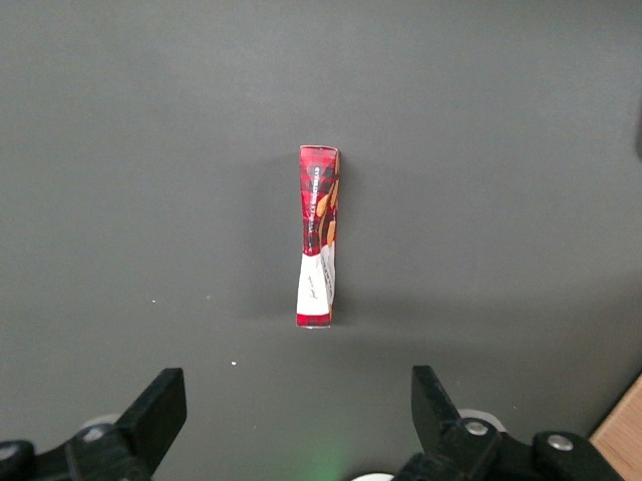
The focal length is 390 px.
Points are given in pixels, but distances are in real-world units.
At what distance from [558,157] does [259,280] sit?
0.443m

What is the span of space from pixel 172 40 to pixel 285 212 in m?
0.268

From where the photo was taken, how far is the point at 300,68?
19.93 inches

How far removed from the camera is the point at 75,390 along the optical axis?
607 mm

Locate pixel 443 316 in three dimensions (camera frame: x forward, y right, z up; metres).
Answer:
(0.566, 0.175, -0.103)

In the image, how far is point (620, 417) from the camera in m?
0.564

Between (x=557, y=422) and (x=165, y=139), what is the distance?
714 millimetres

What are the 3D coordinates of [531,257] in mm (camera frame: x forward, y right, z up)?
(546, 292, -16)

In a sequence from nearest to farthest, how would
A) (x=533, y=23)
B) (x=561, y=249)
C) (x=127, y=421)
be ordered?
(x=127, y=421) < (x=533, y=23) < (x=561, y=249)

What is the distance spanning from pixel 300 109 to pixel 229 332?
0.335 metres

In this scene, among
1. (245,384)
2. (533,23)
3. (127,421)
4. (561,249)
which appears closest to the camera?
(127,421)

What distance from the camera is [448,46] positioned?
0.496 metres

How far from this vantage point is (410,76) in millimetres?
504

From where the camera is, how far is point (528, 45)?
493mm

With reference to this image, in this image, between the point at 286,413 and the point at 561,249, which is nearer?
the point at 561,249

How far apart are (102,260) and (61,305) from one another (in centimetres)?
10.0

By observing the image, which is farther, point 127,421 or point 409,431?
point 409,431

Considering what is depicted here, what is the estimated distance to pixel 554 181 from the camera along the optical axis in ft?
1.722

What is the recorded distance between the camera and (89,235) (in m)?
0.558

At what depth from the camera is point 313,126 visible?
520 mm

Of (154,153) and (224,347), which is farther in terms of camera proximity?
(224,347)

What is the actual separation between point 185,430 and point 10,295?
13.15 inches

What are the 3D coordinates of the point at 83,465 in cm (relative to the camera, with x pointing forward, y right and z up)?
(9.2, -5.7, -5.2)
